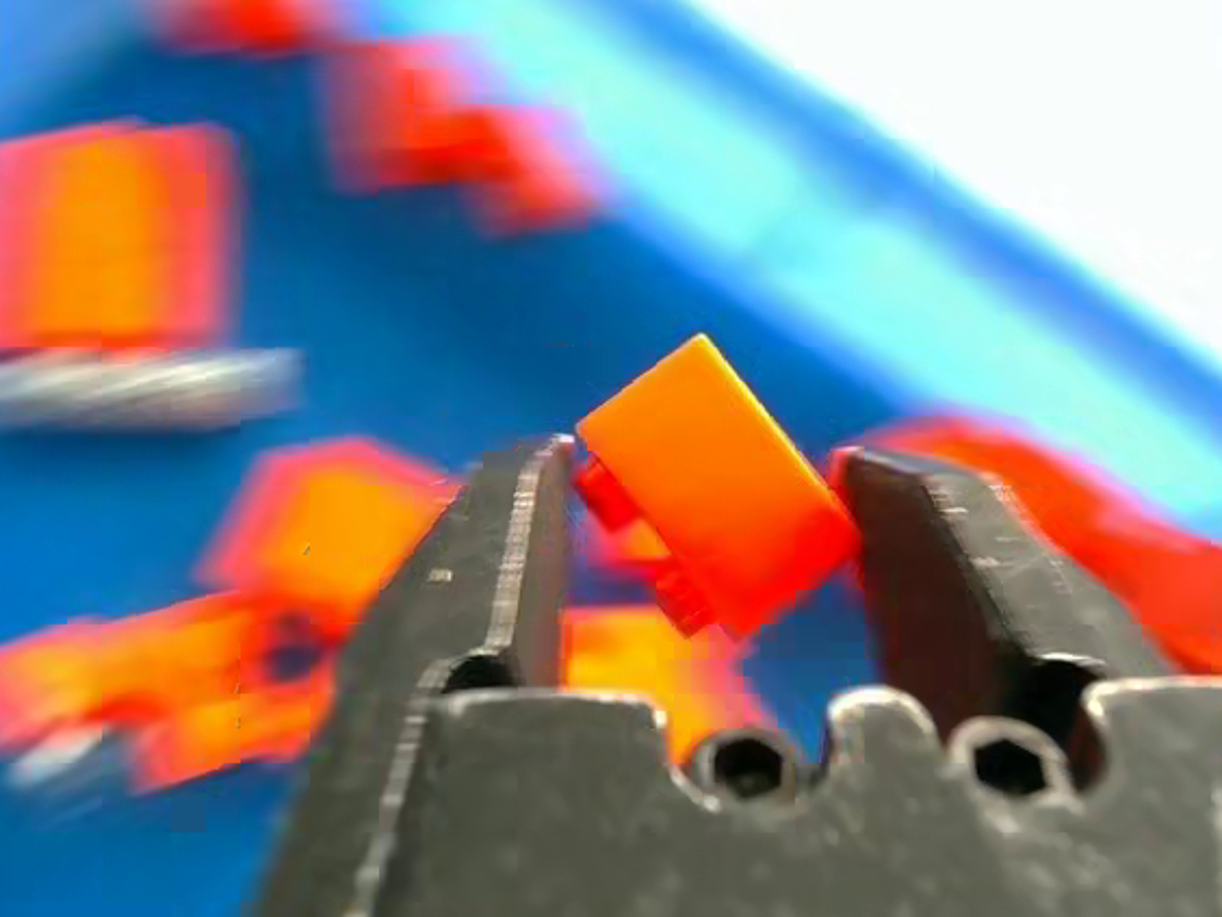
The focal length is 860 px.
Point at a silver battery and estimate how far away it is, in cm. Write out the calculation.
Pixel: (219, 386)
Opposite edges: (131, 357), (132, 429)
Apparent size = sqrt((132 - 131)**2 + (429 - 357)**2) = 72 px
True size ~ 1.5 cm
Distance = focal length * true size / apparent size = 860 * 1.5 / 72 = 17.9 cm
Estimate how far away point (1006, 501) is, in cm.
7.8
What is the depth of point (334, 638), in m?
0.160
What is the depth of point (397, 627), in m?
0.063
